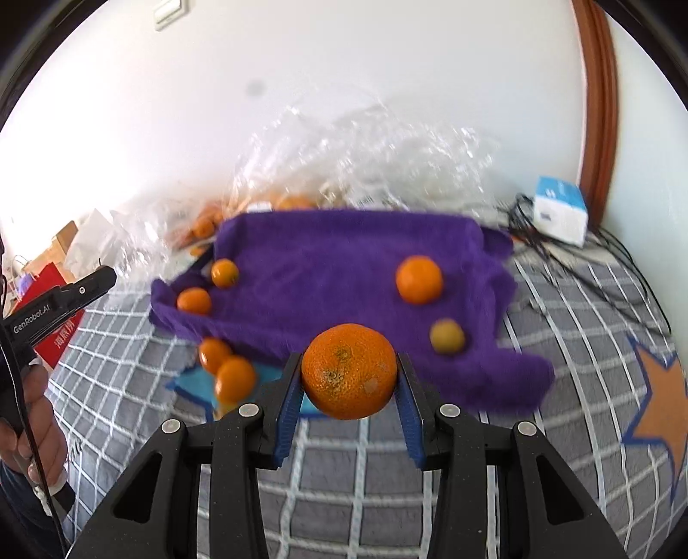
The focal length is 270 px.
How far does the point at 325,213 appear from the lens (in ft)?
1.102

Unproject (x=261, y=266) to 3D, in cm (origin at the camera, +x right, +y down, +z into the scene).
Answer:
(-10.9, -3.3, 31.4)

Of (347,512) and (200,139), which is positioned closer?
(347,512)

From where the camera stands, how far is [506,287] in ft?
0.657

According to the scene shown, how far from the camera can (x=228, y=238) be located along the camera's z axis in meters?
0.334

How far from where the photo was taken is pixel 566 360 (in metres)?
0.157

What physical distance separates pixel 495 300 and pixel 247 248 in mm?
311

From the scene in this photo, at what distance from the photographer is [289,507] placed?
124 millimetres

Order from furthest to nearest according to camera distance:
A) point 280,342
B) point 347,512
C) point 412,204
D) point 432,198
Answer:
1. point 432,198
2. point 412,204
3. point 280,342
4. point 347,512

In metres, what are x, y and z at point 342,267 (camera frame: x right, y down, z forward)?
(-0.007, -0.028, 0.292)

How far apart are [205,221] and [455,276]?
16.25 inches

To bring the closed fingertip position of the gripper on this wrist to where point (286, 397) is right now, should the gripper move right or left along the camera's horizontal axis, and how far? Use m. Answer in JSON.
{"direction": "left", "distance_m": 0.022}

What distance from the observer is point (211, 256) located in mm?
311

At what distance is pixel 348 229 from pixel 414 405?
0.920 feet

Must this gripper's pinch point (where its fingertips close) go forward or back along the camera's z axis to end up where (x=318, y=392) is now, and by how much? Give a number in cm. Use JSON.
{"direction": "back", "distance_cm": 3.7}

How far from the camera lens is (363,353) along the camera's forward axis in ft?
0.317

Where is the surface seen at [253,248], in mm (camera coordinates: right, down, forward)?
(-133, -61, 348)

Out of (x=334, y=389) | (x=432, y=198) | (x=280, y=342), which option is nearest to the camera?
(x=334, y=389)

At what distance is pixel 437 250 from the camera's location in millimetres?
288

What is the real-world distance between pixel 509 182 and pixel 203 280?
20.83 inches

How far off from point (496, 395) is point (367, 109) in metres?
0.425

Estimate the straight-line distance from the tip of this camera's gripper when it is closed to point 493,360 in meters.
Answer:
0.092

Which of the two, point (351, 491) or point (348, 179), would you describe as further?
point (348, 179)

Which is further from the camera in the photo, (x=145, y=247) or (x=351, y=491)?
(x=145, y=247)

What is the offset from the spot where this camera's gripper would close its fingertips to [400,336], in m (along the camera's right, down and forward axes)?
(0.041, -0.001, 0.084)

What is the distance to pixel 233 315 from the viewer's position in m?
0.254

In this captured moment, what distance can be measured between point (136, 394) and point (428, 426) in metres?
0.279
